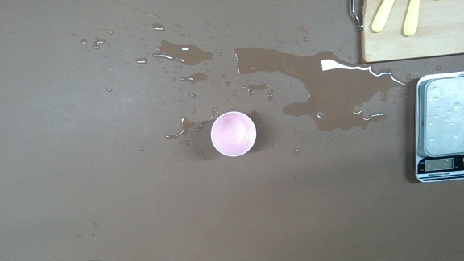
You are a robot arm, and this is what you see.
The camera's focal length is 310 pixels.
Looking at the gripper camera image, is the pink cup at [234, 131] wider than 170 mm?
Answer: No
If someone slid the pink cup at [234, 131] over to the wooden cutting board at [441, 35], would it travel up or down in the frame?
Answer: Up
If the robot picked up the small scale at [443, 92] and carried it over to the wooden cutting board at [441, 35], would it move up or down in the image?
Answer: Up
